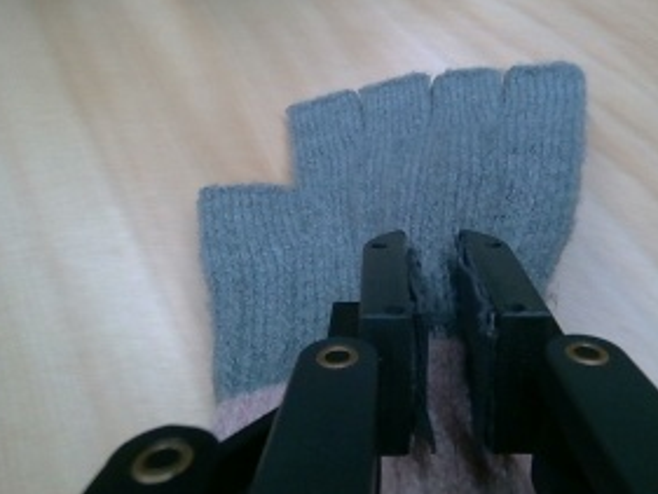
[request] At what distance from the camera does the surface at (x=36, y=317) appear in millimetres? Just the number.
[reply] 158
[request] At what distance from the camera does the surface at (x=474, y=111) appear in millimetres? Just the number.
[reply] 151
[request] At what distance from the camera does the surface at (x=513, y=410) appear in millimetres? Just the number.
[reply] 74
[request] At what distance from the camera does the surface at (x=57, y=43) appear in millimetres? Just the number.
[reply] 204
